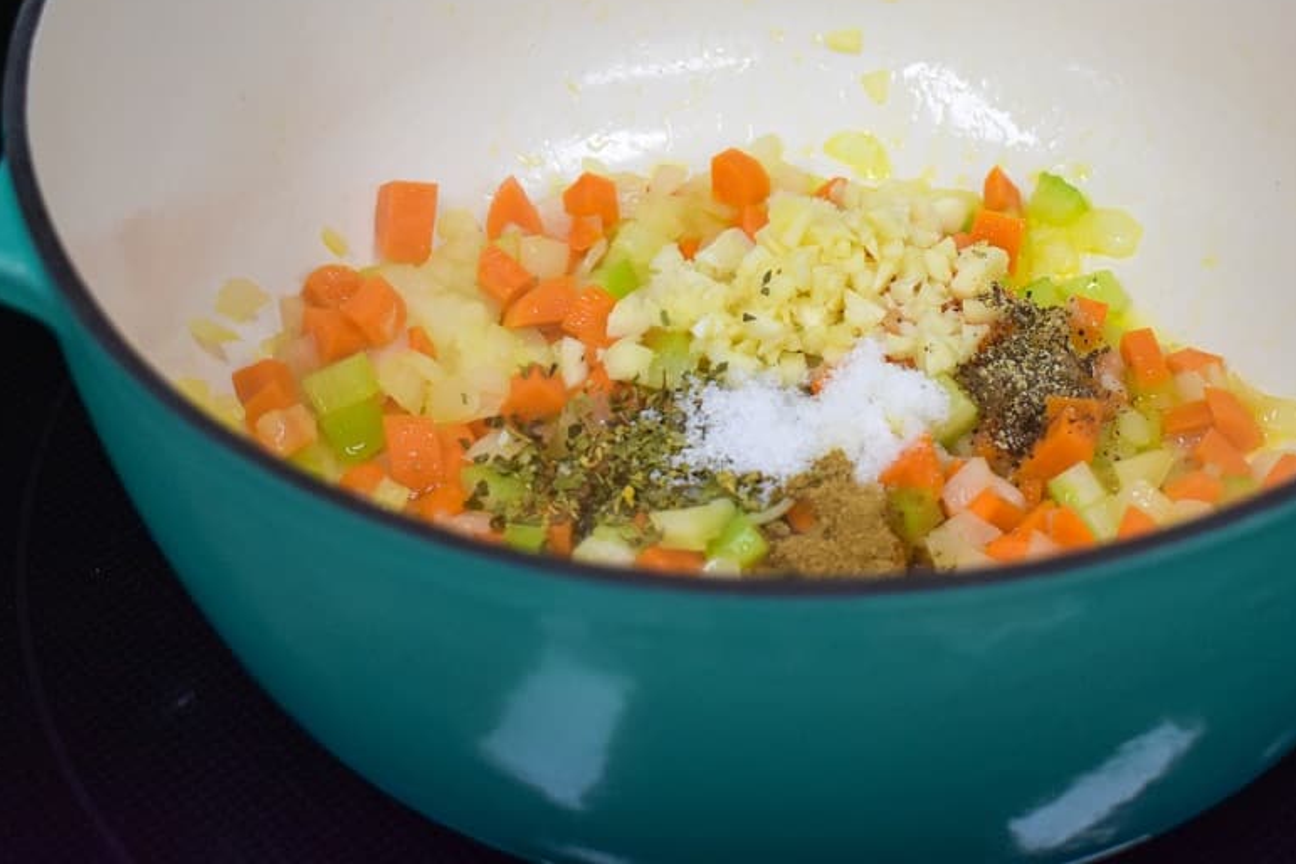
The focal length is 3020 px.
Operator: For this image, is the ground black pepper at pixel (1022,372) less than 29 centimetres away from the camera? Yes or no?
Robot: no
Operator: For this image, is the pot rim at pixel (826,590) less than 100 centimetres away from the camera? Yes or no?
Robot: yes
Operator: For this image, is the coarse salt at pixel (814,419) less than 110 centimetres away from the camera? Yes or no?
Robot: yes
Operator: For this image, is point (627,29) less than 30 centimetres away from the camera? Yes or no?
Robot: no
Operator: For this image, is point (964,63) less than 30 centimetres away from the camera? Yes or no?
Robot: no
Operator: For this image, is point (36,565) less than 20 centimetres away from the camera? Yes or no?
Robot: no
